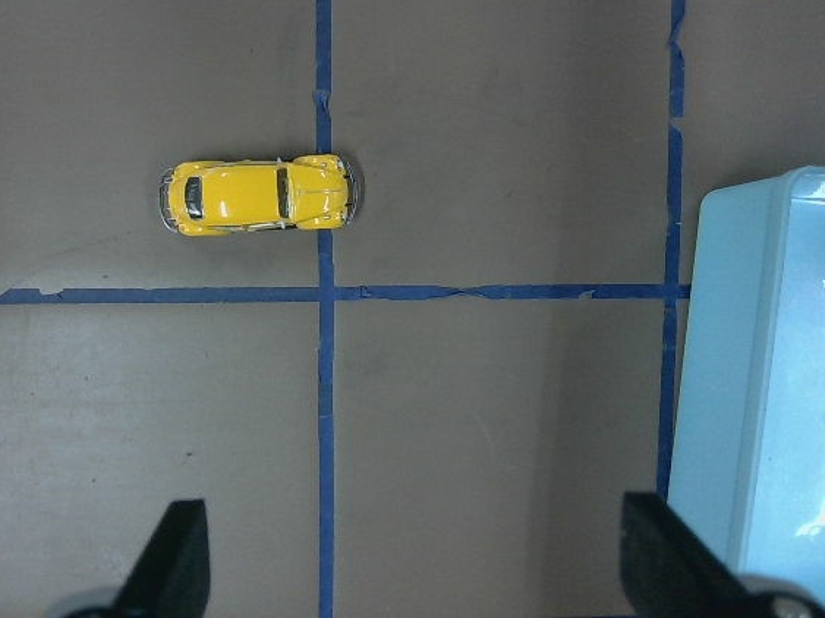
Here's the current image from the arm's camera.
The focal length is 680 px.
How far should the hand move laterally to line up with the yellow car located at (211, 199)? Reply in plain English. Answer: 4.1 in left to line up with the yellow car located at (211, 199).
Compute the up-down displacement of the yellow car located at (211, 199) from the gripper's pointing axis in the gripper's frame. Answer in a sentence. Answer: It's 3.0 in up.
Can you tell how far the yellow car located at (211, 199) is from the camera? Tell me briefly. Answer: About 16.3 in.
